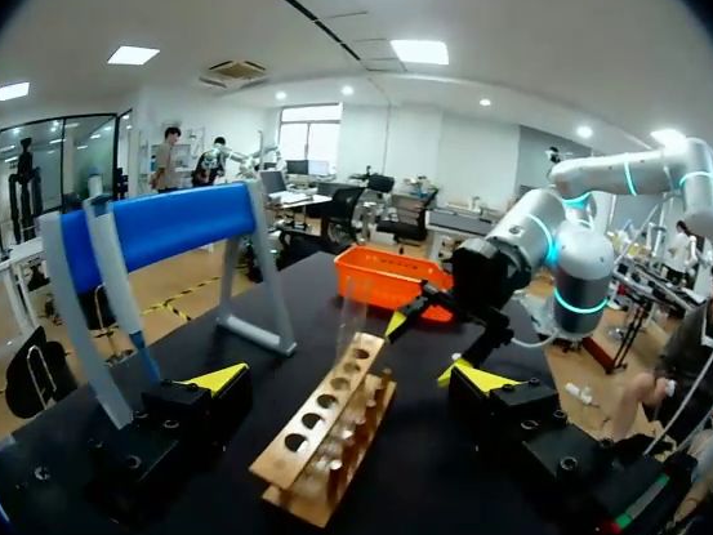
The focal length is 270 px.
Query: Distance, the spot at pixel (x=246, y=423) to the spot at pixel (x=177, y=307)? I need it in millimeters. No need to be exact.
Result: 1938 mm
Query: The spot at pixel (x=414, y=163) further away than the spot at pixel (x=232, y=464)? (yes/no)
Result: yes
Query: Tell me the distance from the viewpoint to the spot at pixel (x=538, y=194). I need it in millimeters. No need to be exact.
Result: 387 mm
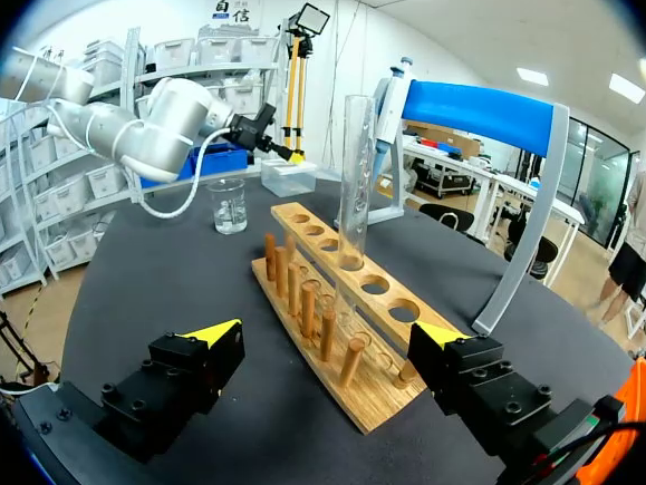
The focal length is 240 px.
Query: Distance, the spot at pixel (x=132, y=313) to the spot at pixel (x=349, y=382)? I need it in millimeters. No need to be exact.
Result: 262 mm
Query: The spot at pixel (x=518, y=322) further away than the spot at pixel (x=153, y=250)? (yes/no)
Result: no
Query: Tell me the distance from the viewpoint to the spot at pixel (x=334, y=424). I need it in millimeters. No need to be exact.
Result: 143 mm
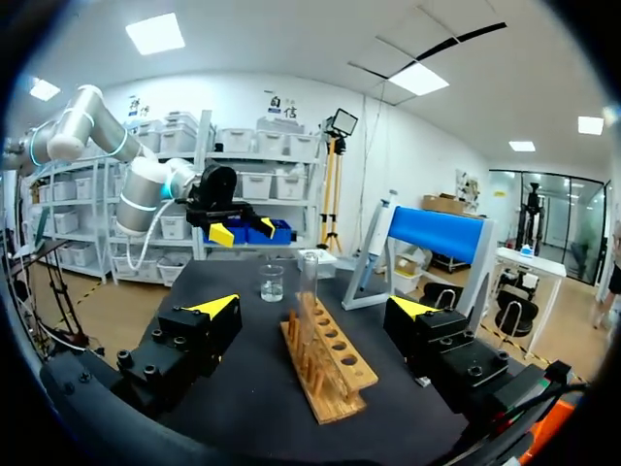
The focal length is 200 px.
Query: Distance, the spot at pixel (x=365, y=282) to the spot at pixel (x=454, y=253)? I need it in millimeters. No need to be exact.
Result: 211 mm
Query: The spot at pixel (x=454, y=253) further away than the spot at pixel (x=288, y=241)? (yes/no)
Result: no
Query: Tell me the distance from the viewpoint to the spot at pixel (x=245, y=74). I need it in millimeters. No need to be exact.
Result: 1994 mm
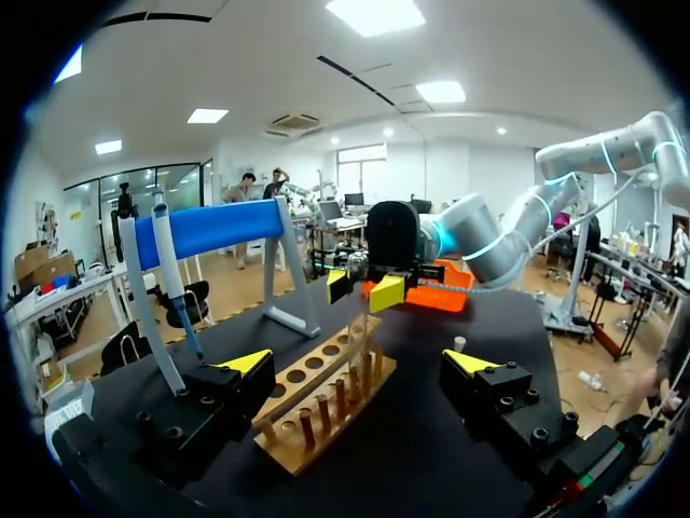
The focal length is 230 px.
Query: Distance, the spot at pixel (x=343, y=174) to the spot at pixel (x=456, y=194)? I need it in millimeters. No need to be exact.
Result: 3150 mm
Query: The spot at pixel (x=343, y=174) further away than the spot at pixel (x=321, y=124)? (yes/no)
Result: yes
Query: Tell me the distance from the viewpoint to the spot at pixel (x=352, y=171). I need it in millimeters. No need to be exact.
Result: 5883 mm
